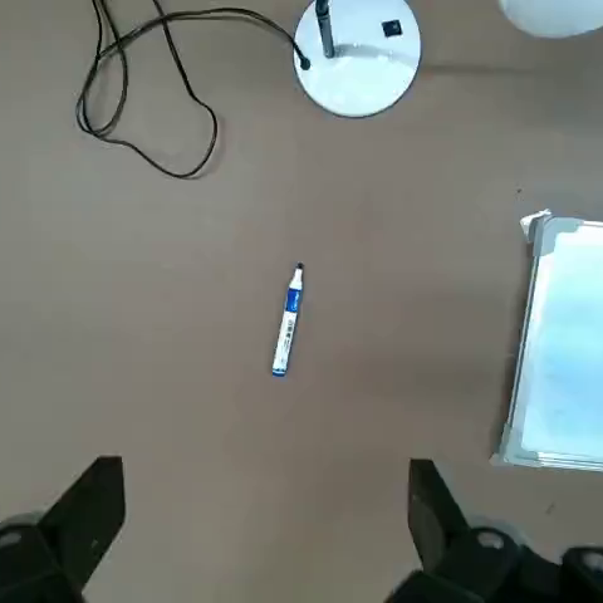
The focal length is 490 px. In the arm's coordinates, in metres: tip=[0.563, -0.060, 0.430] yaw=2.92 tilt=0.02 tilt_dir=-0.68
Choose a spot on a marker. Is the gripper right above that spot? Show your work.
Marker: pixel (289, 319)
Where the gripper would land: (300, 308)
Offset right in the picture ≈ -0.013 m
Offset up in the picture ≈ -0.012 m
Picture right, in the arm's axes = (cos(yaw), sin(yaw)) = (cos(2.92), sin(2.92)) = (-0.976, 0.220)
Picture up, in the arm's axes = (-sin(yaw), cos(yaw)) = (-0.220, -0.976)
Move = offset right × picture right + offset up × picture up = -0.013 × (-0.976, 0.220) + (-0.012) × (-0.220, -0.976) = (0.015, 0.009) m
Goal = tip + move = (0.563, -0.060) + (0.015, 0.009) = (0.578, -0.051) m
Length of the move = √(0.015² + 0.009²) = 0.017 m
Lined up (within 0.02 m)? 0.017 < 0.02, so yes
